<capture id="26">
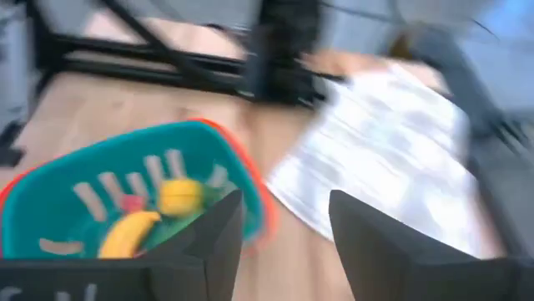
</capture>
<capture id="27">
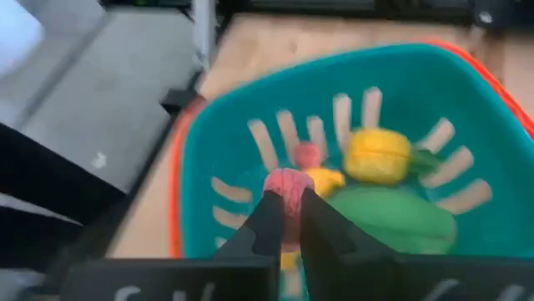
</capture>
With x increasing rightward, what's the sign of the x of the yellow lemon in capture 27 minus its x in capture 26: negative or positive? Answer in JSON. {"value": "positive"}
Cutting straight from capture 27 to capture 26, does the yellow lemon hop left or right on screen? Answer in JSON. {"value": "left"}
